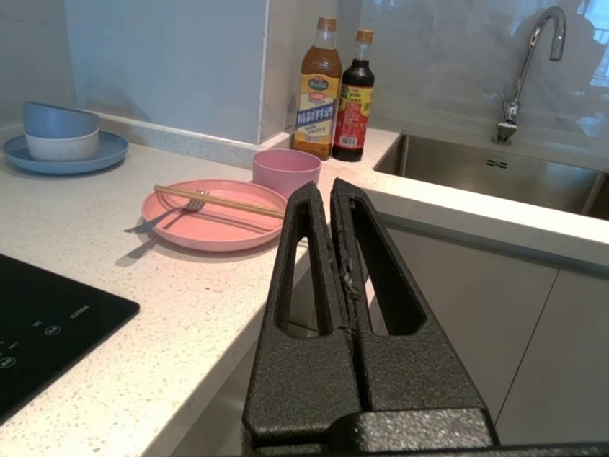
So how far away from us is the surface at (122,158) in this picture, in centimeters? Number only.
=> 85.6
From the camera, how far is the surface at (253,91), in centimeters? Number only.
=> 83.0
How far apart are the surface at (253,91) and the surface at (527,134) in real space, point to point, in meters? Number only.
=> 0.855
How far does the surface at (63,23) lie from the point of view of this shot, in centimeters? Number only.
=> 89.7
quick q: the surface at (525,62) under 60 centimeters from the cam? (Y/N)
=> N
